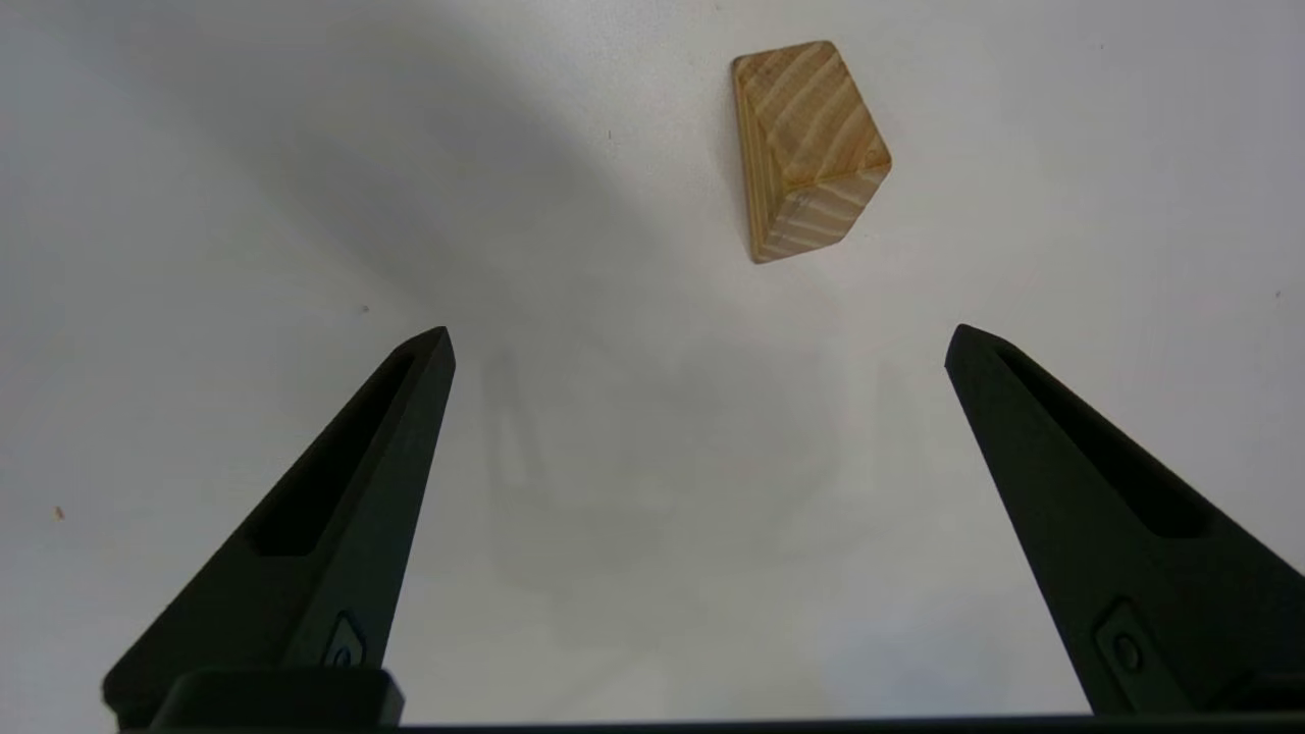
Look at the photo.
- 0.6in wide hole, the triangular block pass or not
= no
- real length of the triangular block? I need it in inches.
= 1.8
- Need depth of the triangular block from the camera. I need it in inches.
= 5.4
